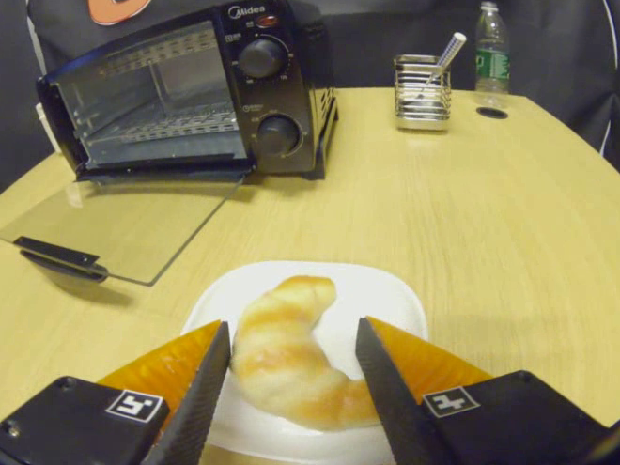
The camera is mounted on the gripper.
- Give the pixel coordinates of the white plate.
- (384, 301)
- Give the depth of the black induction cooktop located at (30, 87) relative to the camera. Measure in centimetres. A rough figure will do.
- I can't tell, because I don't see any black induction cooktop.
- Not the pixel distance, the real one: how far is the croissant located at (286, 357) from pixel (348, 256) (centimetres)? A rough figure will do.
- Around 11 centimeters
